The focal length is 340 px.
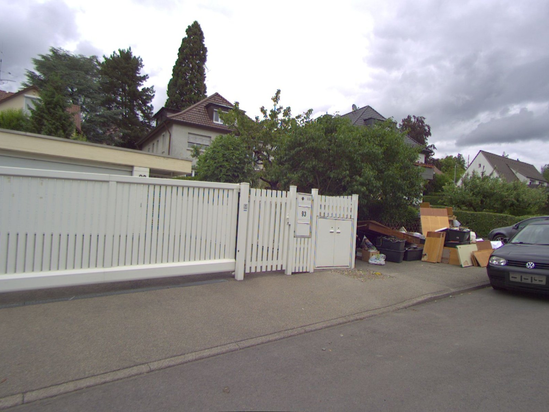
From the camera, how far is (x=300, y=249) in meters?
7.01

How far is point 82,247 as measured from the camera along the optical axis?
4736 millimetres

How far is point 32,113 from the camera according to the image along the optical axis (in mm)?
15647

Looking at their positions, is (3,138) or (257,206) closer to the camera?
(257,206)

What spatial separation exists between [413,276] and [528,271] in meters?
2.09

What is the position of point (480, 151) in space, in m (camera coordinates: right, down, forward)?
(35.45, -9.00, 60.02)

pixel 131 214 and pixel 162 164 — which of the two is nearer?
pixel 131 214

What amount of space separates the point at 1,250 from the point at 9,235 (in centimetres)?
20

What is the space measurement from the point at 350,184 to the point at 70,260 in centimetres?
646

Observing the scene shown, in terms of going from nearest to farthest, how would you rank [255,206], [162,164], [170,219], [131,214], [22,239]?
[22,239] → [131,214] → [170,219] → [255,206] → [162,164]

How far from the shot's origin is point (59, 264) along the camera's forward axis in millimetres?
4620

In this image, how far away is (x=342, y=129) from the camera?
8.22 meters

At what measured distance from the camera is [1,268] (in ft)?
13.7

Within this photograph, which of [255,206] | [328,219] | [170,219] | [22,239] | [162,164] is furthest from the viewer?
[162,164]

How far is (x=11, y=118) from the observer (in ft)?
53.3

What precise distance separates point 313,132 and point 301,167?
3.65 ft

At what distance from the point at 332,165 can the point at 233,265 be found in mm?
4239

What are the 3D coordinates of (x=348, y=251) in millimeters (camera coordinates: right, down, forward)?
(1712, 1005, 7931)

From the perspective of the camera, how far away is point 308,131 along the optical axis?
862 centimetres

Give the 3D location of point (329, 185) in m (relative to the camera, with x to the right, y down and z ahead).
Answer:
(1.55, -0.57, 9.65)

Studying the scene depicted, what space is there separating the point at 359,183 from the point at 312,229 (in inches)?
103

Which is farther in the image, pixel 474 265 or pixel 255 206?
pixel 474 265

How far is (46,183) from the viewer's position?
4449 millimetres
